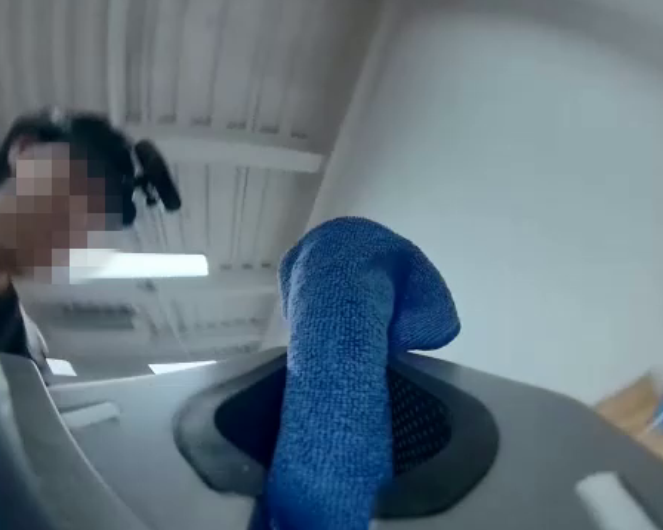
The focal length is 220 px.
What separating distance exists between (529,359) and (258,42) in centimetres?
206.8

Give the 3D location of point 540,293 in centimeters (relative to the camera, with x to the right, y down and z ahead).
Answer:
(66.5, 11.1, 55.0)

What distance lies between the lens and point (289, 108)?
53.72 inches

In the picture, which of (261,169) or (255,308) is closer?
(261,169)

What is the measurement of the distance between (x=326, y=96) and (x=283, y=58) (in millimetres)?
413

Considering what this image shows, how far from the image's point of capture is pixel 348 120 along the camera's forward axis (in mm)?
1225

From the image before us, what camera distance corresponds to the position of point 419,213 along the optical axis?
0.96 m

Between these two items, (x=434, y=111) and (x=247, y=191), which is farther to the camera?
(x=247, y=191)

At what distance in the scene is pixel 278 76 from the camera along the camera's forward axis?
1.16m

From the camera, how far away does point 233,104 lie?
1218mm

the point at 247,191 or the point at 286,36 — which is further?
the point at 247,191

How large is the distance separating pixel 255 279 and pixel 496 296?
236.8cm

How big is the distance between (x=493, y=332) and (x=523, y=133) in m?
0.71

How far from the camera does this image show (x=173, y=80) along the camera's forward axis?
0.96 m

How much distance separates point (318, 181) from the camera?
1.57 meters

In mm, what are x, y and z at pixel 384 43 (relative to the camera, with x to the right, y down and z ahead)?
(287, -1240, 880)

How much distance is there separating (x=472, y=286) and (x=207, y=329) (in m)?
3.73

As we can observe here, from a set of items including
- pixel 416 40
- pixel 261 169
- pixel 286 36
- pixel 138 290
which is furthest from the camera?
pixel 138 290

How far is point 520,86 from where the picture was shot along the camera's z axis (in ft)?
1.52

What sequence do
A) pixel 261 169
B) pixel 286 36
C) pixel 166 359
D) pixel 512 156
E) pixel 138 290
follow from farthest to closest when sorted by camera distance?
pixel 166 359 → pixel 138 290 → pixel 261 169 → pixel 286 36 → pixel 512 156

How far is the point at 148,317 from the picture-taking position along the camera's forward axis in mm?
2513

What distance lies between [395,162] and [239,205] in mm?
1444

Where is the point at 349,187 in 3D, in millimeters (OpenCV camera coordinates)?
(123, -525, 1437)
